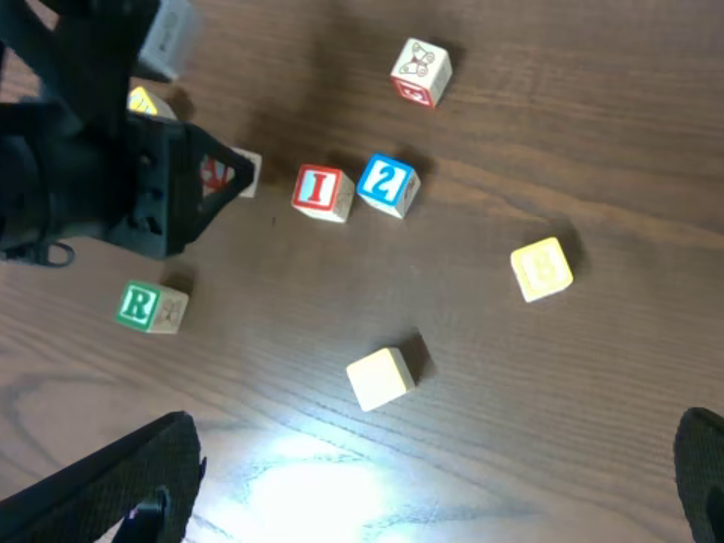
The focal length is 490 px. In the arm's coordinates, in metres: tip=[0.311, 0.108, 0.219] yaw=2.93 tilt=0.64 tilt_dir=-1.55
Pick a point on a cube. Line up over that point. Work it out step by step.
Cube: pixel (543, 272)
Going straight down, the gripper lands at: (491, 390)
Gap right in the image ≈ 0.034 m
Gap up in the image ≈ 0.071 m
Image right, in the arm's axes = (cos(yaw), sin(yaw)) = (cos(2.93), sin(2.93)) = (-0.978, 0.210)
Image up, in the arm's axes = (-sin(yaw), cos(yaw)) = (-0.210, -0.978)
Move = gap right × image right + gap up × image up = 0.034 × (-0.978, 0.210) + 0.071 × (-0.210, -0.978) = (-0.048, -0.062) m
Target = tip + move = (0.311, 0.108) + (-0.048, -0.062) = (0.263, 0.046) m
Distance to move = √((-0.048)² + (-0.062)²) = 0.078 m
Lined up already (within 0.02 m)? 0.078 ≥ 0.02, so no
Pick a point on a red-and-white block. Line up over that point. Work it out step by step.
Red-and-white block: pixel (322, 201)
Going straight down, the gripper lands at: (491, 390)
Gap right in the image ≈ -0.108 m
Gap up in the image ≈ 0.122 m
Image right, in the arm's axes = (cos(yaw), sin(yaw)) = (cos(2.93), sin(2.93)) = (-0.978, 0.210)
Image up, in the arm's axes = (-sin(yaw), cos(yaw)) = (-0.210, -0.978)
Move = gap right × image right + gap up × image up = -0.108 × (-0.978, 0.210) + 0.122 × (-0.210, -0.978) = (0.080, -0.142) m
Target = tip + move = (0.311, 0.108) + (0.080, -0.142) = (0.391, -0.034) m
Distance to move = √(0.080² + (-0.142)²) = 0.163 m
Lined up already (within 0.02 m)? 0.163 ≥ 0.02, so no
